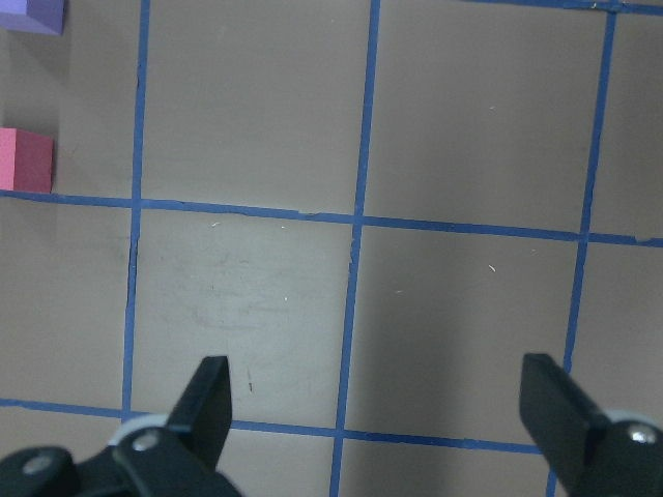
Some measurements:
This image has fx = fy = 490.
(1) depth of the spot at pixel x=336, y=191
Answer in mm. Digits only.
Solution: 514
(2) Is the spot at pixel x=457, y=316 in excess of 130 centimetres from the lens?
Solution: No.
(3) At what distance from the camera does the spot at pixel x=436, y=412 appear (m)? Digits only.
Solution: 0.531
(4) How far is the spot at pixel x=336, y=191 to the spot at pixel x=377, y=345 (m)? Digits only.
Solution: 0.173
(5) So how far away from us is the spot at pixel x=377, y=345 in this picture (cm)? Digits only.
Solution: 52.7
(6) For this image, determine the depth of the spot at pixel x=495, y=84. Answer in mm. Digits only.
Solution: 501
